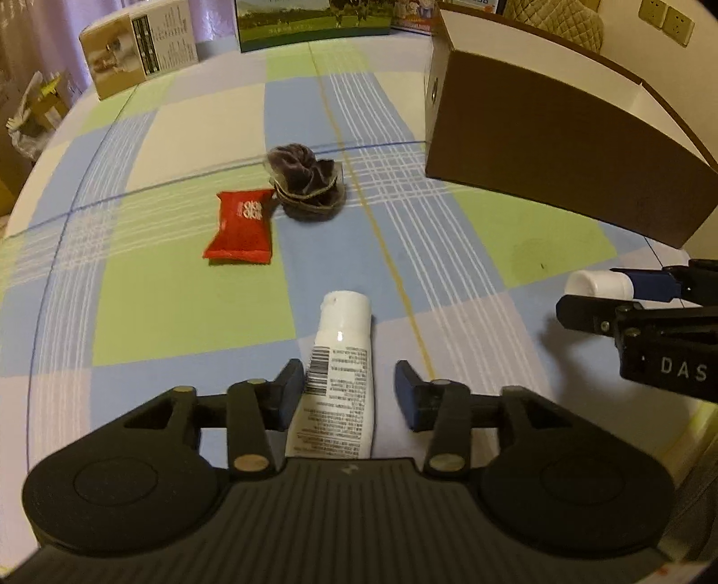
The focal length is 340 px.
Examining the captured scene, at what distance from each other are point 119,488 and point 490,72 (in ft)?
0.885

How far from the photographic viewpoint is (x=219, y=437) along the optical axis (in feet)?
0.524

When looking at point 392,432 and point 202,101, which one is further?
point 202,101

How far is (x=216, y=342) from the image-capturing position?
7.53 inches

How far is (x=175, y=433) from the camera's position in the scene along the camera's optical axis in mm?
68

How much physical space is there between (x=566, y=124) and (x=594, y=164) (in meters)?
0.052

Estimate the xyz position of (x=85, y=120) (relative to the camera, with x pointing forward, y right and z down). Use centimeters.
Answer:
(34.3, -40.5, -25.5)

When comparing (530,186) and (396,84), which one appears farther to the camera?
(396,84)

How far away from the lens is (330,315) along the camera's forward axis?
0.168 metres

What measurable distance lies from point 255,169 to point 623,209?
35.5 centimetres

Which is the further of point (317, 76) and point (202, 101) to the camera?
point (317, 76)

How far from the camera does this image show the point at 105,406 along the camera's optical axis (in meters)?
0.162

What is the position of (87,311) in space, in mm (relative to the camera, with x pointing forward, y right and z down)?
(196, -199, 18)

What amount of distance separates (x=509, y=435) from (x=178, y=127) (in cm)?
40.4

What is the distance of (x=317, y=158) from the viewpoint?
0.285m

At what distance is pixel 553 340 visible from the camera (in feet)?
0.653

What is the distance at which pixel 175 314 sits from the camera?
20.0 centimetres

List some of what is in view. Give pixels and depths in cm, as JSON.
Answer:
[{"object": "packet", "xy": [239, 227], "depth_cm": 21.7}, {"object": "tube", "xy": [339, 373], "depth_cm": 15.2}]
